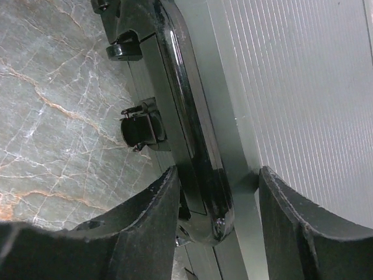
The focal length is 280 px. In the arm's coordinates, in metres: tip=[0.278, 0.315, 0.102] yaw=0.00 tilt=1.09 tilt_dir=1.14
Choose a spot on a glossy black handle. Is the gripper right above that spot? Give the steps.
Glossy black handle: pixel (186, 106)
Spot straight below the gripper: (219, 171)
Gap right in the picture ≈ -0.028 m
Gap up in the picture ≈ 0.030 m
Picture right, in the arm's axes = (cos(yaw), sin(yaw)) = (cos(0.00), sin(0.00)) = (1.000, 0.000)
Picture up, in the arm's axes = (-sin(yaw), cos(yaw)) = (0.000, 1.000)
Move = gap right * picture right + gap up * picture up = -0.028 * (1.000, 0.000) + 0.030 * (0.000, 1.000) = (-0.028, 0.030) m
Goal = tip + move = (0.278, 0.315) + (-0.028, 0.030) = (0.250, 0.345) m
Distance to move = sqrt((-0.028)^2 + 0.030^2) = 0.041 m
Lined up (within 0.02 m)? 0.041 >= 0.02, so no
